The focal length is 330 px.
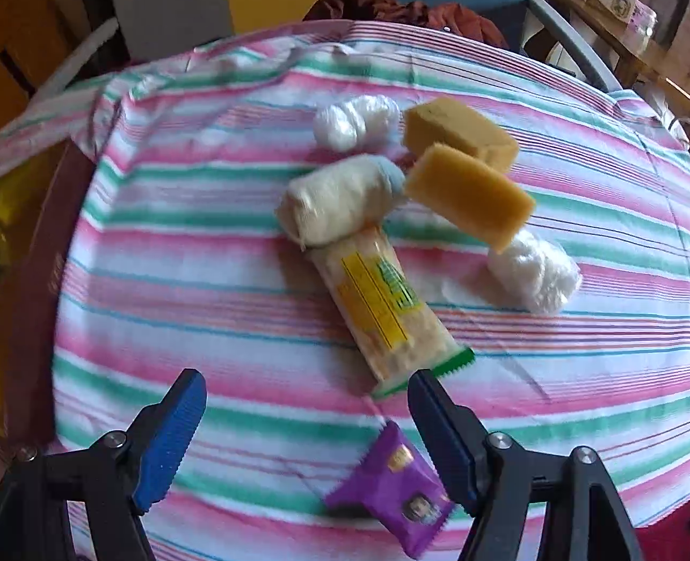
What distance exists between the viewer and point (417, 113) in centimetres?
21.7

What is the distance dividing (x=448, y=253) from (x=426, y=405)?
0.141 m

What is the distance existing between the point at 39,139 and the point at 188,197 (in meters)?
0.381

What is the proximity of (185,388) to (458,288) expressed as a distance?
17.4 centimetres

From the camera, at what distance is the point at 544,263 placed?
0.590ft

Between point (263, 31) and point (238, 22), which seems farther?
point (238, 22)

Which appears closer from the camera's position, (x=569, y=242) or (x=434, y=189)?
(x=434, y=189)

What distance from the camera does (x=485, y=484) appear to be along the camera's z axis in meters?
0.063

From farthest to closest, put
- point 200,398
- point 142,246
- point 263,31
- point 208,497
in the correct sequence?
1. point 263,31
2. point 142,246
3. point 208,497
4. point 200,398

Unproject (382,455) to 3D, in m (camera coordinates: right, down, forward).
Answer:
(0.021, 0.090, 0.154)

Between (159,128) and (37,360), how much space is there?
251mm

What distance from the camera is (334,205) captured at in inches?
7.15

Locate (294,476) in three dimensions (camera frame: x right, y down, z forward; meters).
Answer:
(-0.026, 0.112, 0.163)

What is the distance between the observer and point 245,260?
216 mm

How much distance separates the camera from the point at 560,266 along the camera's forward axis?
7.12 inches

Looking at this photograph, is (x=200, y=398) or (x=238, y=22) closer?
(x=200, y=398)

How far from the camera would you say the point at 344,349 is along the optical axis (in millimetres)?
194

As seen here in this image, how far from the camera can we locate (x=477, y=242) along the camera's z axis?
22.4cm

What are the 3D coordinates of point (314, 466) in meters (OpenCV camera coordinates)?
(-0.015, 0.106, 0.166)

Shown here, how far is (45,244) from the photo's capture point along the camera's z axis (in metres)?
0.179

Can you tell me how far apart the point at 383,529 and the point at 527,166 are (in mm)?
297

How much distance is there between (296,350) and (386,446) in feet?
0.256

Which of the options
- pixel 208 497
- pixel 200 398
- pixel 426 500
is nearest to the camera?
pixel 200 398
